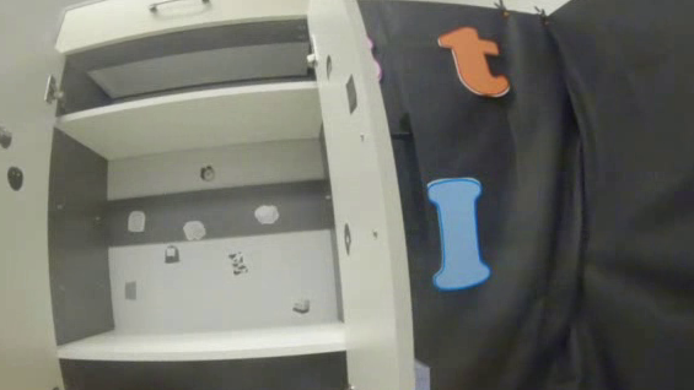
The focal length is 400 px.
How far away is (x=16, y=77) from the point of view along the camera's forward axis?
1.322 ft

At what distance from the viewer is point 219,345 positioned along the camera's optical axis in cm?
54.2

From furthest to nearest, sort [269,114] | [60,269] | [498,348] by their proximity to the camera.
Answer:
1. [498,348]
2. [269,114]
3. [60,269]

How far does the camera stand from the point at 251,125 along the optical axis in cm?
74.7

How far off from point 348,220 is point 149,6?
0.545m

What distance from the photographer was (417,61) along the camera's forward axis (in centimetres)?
105.4

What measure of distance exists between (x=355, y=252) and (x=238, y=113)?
15.56 inches

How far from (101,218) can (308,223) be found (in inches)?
17.77

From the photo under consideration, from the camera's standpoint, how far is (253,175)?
0.837 metres

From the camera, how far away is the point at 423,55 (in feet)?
3.486

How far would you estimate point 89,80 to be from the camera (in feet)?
2.154

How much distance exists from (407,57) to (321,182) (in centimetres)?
51.8

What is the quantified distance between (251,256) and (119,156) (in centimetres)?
39.3

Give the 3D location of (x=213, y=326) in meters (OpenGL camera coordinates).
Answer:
(-0.274, -0.308, -0.739)

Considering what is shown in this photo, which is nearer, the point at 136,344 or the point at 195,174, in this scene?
the point at 136,344

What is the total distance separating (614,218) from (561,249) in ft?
0.601

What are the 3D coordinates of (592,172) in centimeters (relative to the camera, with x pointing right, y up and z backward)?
(69.7, 9.9, -96.0)

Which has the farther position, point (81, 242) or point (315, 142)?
point (315, 142)

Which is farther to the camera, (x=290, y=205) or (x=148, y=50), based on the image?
(x=290, y=205)

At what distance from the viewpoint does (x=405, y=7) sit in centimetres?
112.2

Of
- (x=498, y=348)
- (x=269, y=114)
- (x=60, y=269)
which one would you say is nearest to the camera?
(x=60, y=269)

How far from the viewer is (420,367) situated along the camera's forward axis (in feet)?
1.977

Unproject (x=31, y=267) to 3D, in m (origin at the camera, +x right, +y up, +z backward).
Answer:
(-0.454, -0.105, -0.428)
